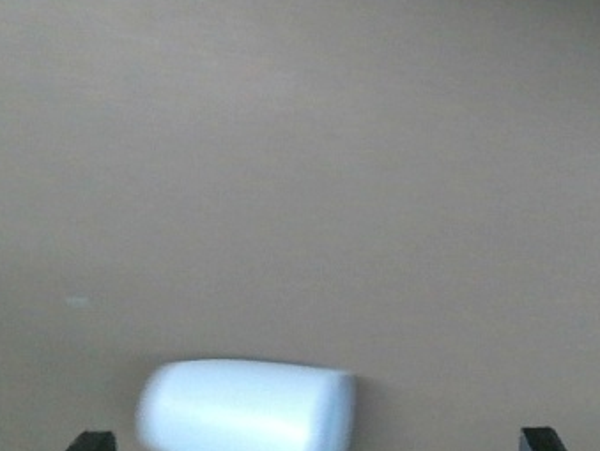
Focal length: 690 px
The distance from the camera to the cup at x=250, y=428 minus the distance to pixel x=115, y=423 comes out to -7.5 centimetres.
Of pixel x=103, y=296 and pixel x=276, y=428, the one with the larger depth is pixel x=103, y=296.
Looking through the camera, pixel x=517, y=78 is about 41.7 centimetres away.
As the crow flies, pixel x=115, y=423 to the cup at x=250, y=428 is 12.2 centimetres.
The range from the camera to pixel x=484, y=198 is 42.2 centimetres.
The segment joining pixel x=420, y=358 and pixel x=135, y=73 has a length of 26.6 centimetres.
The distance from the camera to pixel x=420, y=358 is 43.2 centimetres.
